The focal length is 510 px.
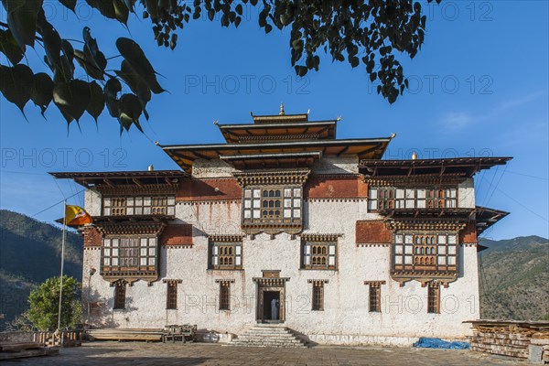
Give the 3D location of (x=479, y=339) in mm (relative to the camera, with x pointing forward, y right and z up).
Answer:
(20016, 8038, -6140)

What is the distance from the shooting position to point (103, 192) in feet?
83.1

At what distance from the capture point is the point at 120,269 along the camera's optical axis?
24547mm

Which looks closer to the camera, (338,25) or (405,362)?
(338,25)

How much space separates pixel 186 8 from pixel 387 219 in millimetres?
17443

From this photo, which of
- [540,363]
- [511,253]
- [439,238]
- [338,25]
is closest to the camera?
[338,25]

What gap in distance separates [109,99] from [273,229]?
2180cm

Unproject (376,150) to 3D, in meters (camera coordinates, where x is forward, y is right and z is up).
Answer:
(24.06, 4.80, 1.53)

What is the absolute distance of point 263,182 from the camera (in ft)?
78.6

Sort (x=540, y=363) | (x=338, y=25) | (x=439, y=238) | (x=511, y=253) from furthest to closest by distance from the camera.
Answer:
(x=511, y=253) > (x=439, y=238) > (x=540, y=363) > (x=338, y=25)

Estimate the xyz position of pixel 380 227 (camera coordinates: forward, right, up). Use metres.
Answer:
(23.12, 4.78, -2.01)

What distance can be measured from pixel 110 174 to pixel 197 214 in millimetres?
4560

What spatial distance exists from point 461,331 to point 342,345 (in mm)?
5085

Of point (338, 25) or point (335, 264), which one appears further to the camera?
point (335, 264)

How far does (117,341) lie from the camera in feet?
75.8

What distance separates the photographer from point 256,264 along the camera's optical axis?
23766mm

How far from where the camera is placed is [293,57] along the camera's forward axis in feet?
18.6

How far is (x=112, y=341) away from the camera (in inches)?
914

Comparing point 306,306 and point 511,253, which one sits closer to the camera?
point 306,306

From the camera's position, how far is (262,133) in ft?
83.7

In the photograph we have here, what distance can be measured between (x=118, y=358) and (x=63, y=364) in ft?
7.54

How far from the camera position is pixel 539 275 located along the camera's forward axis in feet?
192

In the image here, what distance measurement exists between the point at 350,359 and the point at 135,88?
55.9ft
